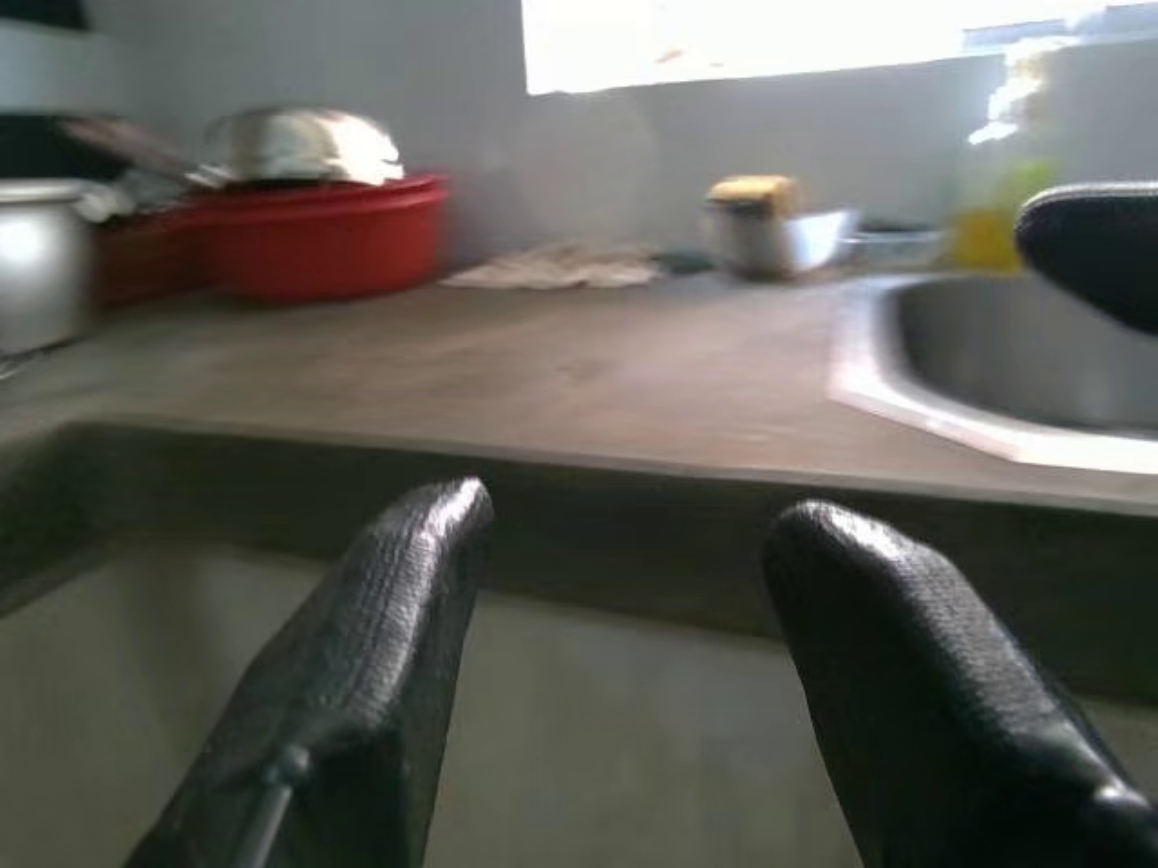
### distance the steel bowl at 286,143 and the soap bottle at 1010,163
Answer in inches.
I'd say 26.8 inches.

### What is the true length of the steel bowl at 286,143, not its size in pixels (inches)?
Maybe 7.3 inches.

